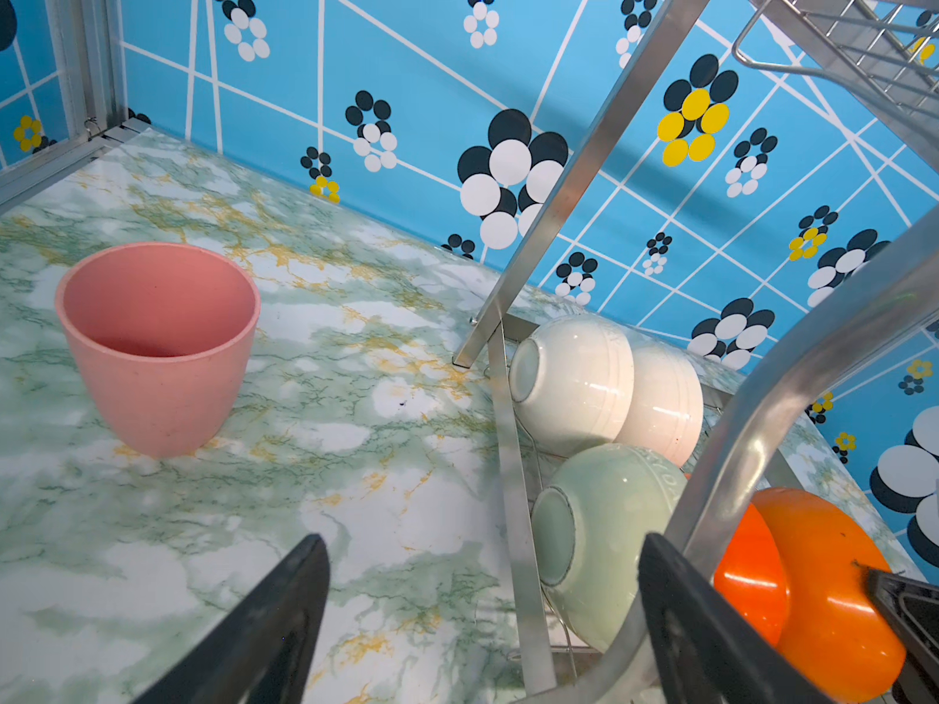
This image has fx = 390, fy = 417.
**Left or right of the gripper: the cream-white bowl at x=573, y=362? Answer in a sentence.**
In the photo, the cream-white bowl at x=573, y=362 is found to the right of the gripper.

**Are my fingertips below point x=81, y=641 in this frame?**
No.

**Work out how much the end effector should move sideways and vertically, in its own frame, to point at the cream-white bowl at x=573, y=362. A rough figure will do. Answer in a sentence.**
The in-plane displacement from the gripper axis to the cream-white bowl at x=573, y=362 amounts to 0.07 m to the right and 0.07 m down.

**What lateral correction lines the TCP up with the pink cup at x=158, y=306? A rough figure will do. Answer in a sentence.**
Taken left-right from the claw, the pink cup at x=158, y=306 is located 0.19 m to the left.

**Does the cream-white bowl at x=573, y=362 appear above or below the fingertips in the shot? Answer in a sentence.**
The cream-white bowl at x=573, y=362 appears above the fingertips in the shot.

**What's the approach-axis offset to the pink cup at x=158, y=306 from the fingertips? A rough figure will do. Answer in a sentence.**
In the gripper's forward direction, the gap from the tips to the pink cup at x=158, y=306 measures 0.15 m.

